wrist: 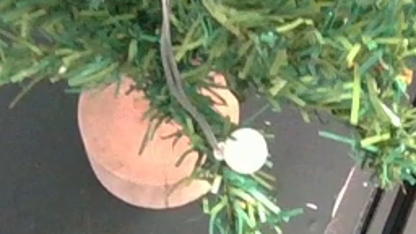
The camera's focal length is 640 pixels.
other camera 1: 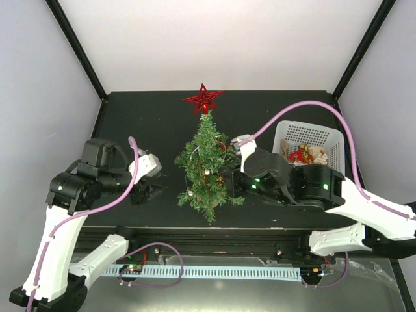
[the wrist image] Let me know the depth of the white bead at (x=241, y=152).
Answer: 22.0 centimetres
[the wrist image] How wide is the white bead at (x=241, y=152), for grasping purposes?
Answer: 1.6 centimetres
